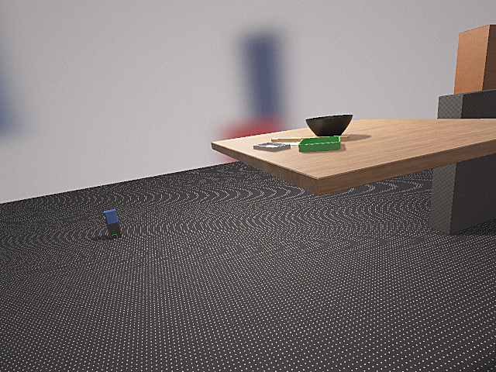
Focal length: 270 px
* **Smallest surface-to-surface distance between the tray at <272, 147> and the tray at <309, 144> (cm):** 2.9 centimeters
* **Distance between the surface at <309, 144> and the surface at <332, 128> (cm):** 21.5 centimeters
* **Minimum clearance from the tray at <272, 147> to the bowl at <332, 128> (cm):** 14.1 centimeters
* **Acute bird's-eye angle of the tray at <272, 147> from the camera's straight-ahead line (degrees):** 27 deg
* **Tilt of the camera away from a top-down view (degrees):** 74 deg
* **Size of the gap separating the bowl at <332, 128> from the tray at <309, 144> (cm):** 8.2 centimeters
